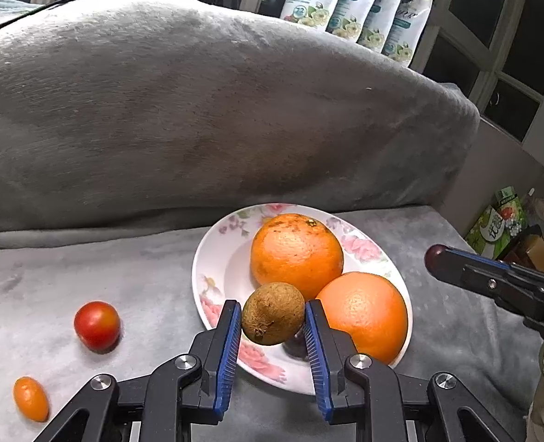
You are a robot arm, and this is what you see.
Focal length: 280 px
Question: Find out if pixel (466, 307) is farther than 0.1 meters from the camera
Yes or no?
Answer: yes

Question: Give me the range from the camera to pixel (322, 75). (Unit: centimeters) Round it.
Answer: 21

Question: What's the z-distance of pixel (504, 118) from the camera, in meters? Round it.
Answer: 1.40

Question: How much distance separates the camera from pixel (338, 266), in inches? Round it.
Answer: 8

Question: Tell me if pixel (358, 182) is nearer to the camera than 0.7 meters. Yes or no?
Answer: yes

